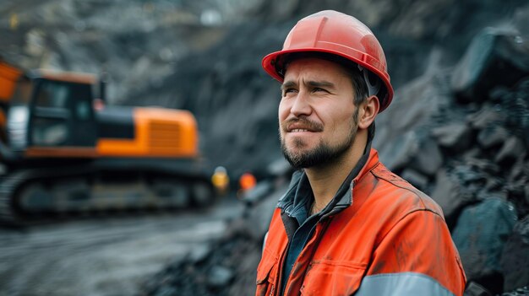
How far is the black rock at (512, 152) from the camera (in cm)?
321.1
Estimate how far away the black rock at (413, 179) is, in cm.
366.8
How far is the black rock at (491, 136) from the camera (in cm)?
353.1
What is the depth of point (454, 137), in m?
3.803
